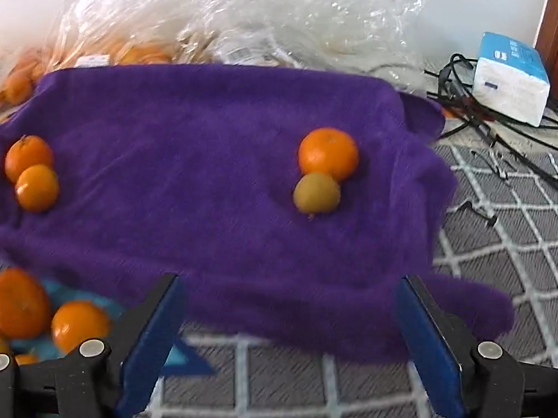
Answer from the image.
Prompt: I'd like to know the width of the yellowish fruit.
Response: I'd put it at 2.8 centimetres.

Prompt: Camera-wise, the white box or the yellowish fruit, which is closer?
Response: The yellowish fruit is the nearer one.

